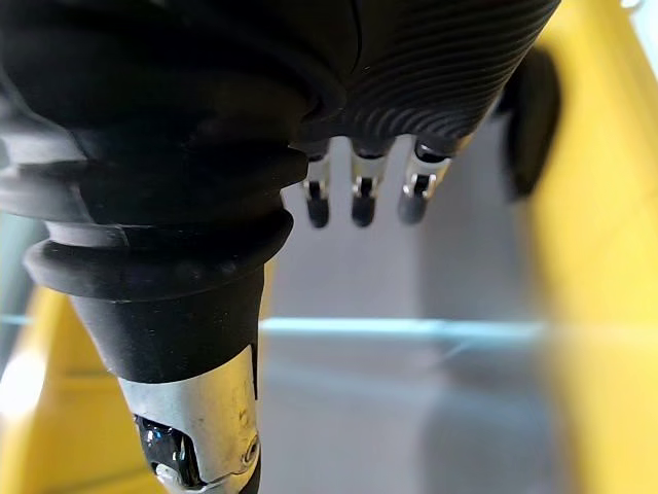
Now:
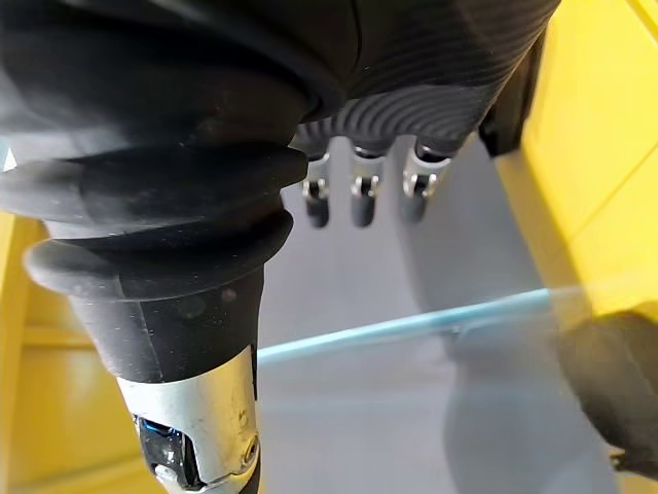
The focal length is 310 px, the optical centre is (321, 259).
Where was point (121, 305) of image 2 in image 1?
on the gripper
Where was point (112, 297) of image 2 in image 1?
on the gripper
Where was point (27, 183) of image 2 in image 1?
on the gripper
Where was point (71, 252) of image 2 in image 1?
on the gripper
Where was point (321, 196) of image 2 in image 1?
on the gripper
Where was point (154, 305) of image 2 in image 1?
on the gripper
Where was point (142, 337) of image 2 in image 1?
on the gripper
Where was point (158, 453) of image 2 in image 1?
on the gripper
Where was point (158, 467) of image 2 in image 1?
on the gripper
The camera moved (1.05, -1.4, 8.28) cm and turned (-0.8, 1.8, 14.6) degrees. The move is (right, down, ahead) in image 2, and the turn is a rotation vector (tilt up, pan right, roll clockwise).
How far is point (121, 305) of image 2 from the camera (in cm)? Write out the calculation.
Same point in image 1: it moves with the camera, so can't triangulate
Depth by eye ≈ 7.2 cm
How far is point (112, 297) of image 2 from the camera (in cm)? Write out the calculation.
Same point in image 1: it moves with the camera, so can't triangulate
Depth by eye ≈ 6.3 cm
